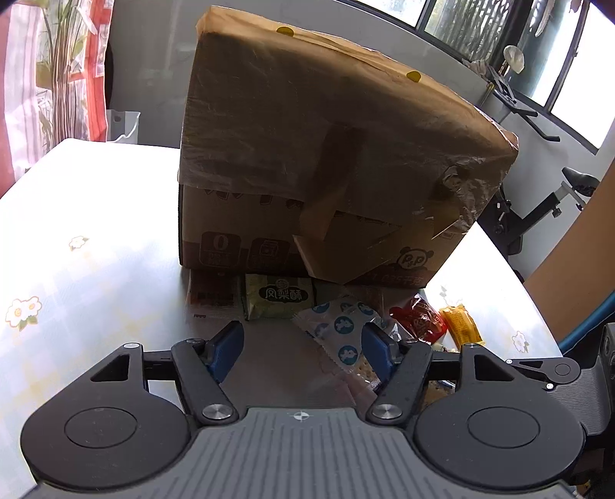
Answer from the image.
Out of point x=82, y=362 and point x=311, y=60, the one further from the camera is point x=82, y=362.
From where the picture was taken, point x=205, y=84 is about 0.146 m away.
Relative to the camera, point x=288, y=298 sits at a depth of 0.257 m.
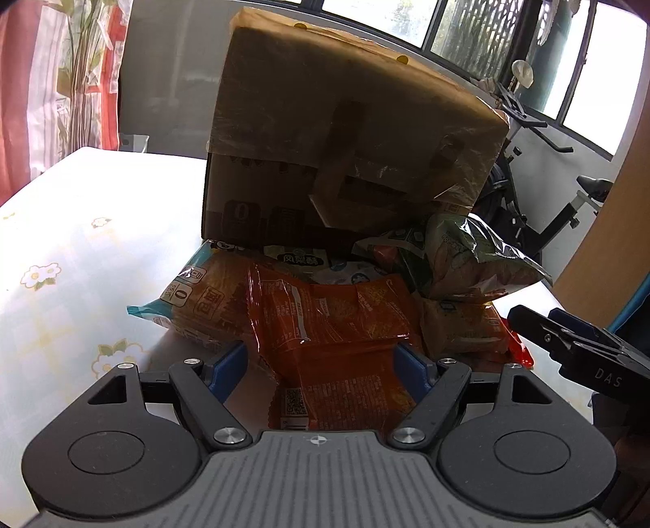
Out of point x=196, y=379 and point x=382, y=71, the one further from the camera is point x=382, y=71.
From where the picture was taken, point x=143, y=477 is about 0.043 m away.
Relative to the camera, point x=267, y=402 sits at a depth of 0.184 m.
